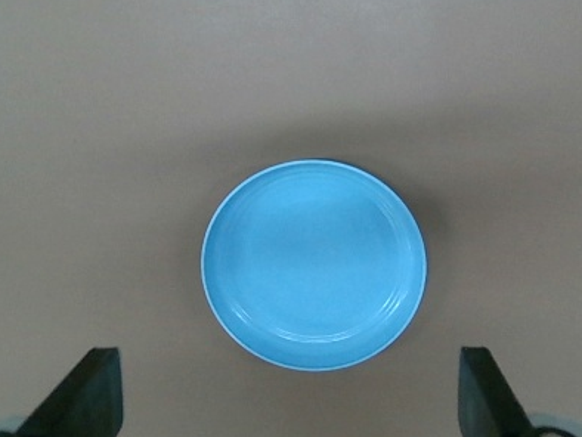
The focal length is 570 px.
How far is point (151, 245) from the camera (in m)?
0.524
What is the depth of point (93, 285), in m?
0.532
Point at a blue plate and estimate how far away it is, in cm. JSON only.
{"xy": [312, 248], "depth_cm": 51.6}
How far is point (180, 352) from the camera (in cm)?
54.3
